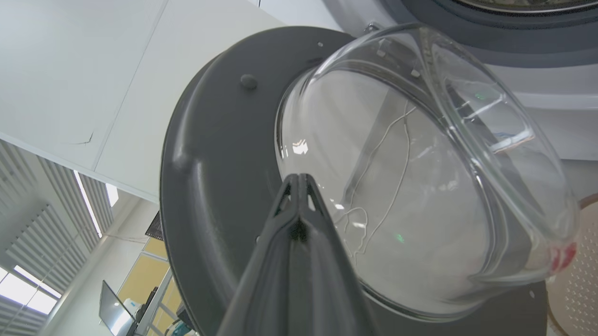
Prompt: Quick one: depth of the point at (198, 317)?
Response: approximately 13.0 centimetres

Prompt: Please report the distance between the lens and the point at (547, 61).
Response: approximately 30.3 centimetres

Prompt: Who's farther from the camera here, the point at (203, 301) or the point at (408, 13)?
Response: the point at (408, 13)

Prompt: What distance separates the point at (196, 306) from the camera?
Response: approximately 13.1 centimetres

Prompt: The point at (195, 295): more than 30 centimetres from the lens or not? Write 1 for yes and 0 for no.
Response: 0

